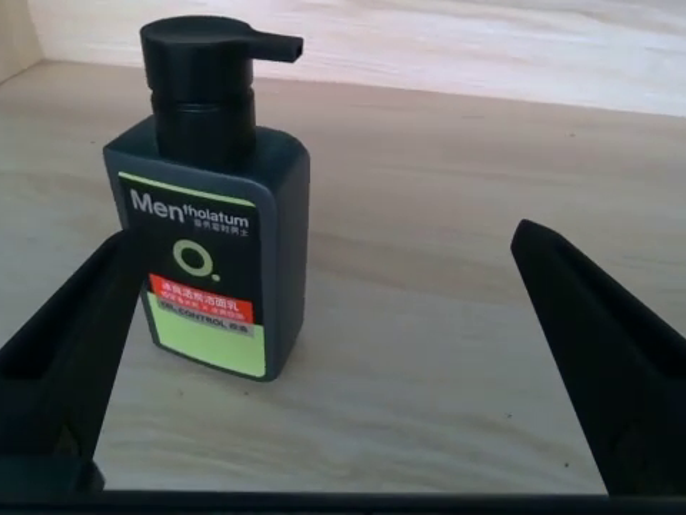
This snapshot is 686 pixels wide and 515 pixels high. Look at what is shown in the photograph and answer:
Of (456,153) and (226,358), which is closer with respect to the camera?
(226,358)

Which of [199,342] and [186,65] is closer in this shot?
[186,65]

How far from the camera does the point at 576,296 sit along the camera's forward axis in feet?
0.32

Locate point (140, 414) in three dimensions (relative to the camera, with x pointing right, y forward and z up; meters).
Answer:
(-0.080, 0.179, -0.062)

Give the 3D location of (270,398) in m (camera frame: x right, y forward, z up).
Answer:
(-0.030, 0.192, -0.059)

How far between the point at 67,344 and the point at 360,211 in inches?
9.35

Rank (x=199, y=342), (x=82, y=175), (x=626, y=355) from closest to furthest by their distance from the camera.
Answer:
1. (x=626, y=355)
2. (x=199, y=342)
3. (x=82, y=175)

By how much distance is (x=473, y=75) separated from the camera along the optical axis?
1.495 ft

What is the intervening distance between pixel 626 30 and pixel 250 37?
0.41 metres

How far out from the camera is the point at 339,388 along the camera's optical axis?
7.93 inches

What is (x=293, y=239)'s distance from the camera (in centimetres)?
17.7

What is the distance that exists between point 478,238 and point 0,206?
29.9cm

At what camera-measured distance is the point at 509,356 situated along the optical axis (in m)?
0.23

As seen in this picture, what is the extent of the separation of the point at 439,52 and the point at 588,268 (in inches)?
15.60

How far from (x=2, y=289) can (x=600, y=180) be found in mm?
393

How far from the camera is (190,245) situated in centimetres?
16.5

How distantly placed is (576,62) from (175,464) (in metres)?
0.46

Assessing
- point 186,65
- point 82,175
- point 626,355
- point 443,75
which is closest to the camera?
point 626,355

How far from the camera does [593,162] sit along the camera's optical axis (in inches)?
15.07

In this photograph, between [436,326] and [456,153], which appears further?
[456,153]

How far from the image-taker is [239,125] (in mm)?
150

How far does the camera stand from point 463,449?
0.18 metres

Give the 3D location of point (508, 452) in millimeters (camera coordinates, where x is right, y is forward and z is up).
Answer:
(63, 186, -75)
